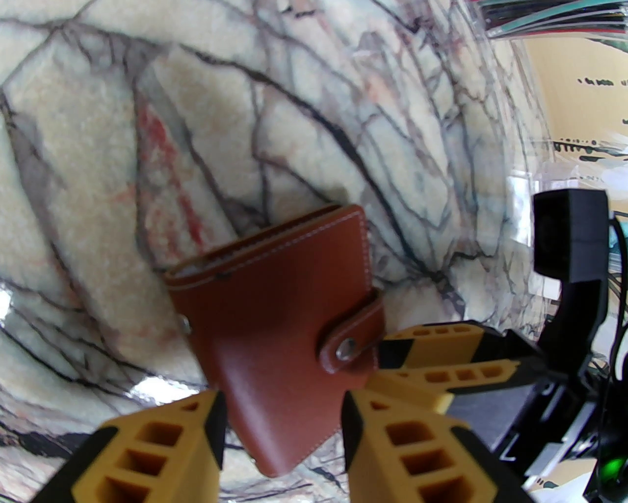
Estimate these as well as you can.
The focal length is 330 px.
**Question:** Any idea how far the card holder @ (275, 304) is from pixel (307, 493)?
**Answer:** Around 153 mm.

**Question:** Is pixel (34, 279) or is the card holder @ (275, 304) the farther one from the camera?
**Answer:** The card holder @ (275, 304).

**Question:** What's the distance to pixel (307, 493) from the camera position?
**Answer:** Around 161 mm.

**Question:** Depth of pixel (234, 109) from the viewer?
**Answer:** Around 101 mm.

